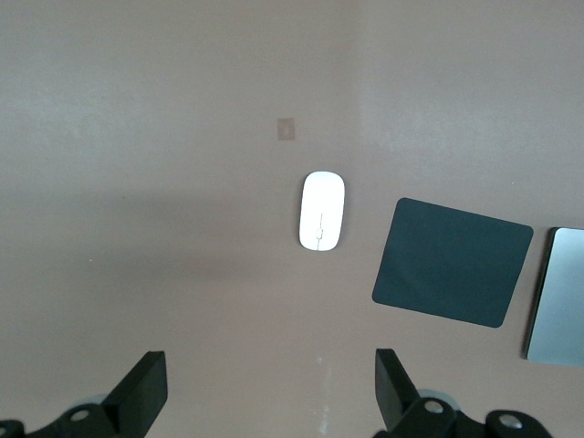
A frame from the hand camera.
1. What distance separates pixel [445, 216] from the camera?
Approximately 508 millimeters
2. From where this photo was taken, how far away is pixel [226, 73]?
Approximately 478 millimeters
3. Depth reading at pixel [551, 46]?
Approximately 469 millimeters
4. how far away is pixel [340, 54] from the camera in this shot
Approximately 473 millimeters
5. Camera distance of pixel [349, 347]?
Approximately 544 millimeters
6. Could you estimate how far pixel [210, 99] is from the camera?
Approximately 484 millimeters
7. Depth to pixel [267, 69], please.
Approximately 477 millimeters
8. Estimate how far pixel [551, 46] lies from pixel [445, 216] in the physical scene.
Approximately 263 millimeters
